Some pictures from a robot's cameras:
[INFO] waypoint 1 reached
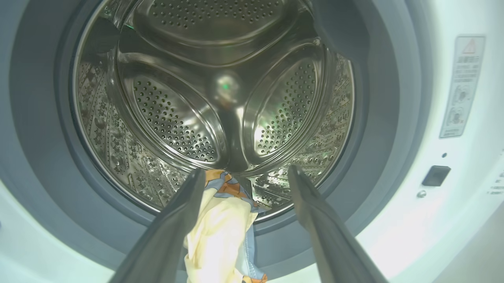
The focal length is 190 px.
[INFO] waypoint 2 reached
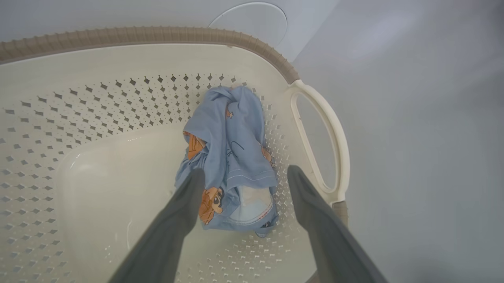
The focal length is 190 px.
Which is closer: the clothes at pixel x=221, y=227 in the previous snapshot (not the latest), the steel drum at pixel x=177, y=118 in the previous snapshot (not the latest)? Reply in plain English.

The clothes is closer.

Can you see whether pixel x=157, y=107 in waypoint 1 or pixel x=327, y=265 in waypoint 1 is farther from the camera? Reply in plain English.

I'd go with pixel x=157, y=107 in waypoint 1.

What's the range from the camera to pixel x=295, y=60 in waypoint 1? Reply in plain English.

Approximately 0.471 m.

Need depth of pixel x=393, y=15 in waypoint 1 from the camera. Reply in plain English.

That's 0.114 m.

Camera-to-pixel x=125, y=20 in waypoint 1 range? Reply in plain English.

0.395 m, roughly.

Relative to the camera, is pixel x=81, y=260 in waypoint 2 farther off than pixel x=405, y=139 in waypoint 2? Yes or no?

No

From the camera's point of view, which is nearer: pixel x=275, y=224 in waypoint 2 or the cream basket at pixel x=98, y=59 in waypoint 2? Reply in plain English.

The cream basket at pixel x=98, y=59 in waypoint 2 is closest.

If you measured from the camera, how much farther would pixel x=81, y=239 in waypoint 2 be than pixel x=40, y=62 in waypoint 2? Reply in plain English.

The gap is 0.093 m.

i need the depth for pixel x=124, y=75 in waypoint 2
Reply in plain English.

It's about 0.179 m away.

